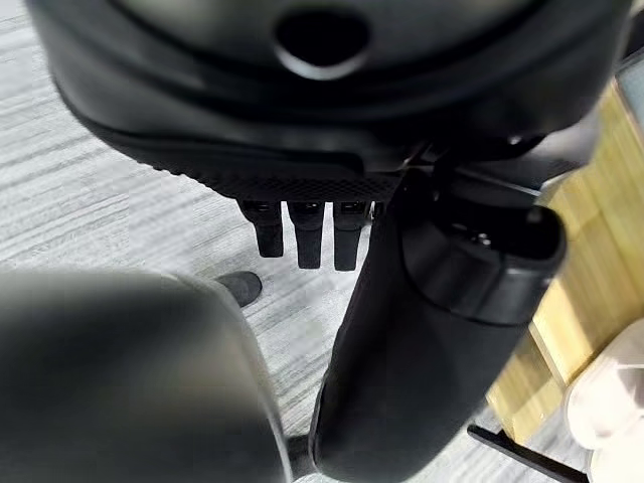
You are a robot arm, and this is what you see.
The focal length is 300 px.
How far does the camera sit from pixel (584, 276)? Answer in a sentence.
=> From the viewpoint of this photo, pixel (584, 276) is 0.396 m away.
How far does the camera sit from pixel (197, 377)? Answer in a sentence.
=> From the viewpoint of this photo, pixel (197, 377) is 0.132 m away.
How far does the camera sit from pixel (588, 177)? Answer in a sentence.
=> From the viewpoint of this photo, pixel (588, 177) is 0.411 m away.
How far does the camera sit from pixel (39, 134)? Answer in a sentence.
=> From the viewpoint of this photo, pixel (39, 134) is 0.478 m away.
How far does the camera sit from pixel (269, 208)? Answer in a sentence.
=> From the viewpoint of this photo, pixel (269, 208) is 0.114 m away.
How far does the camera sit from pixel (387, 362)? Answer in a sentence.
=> From the viewpoint of this photo, pixel (387, 362) is 0.068 m away.
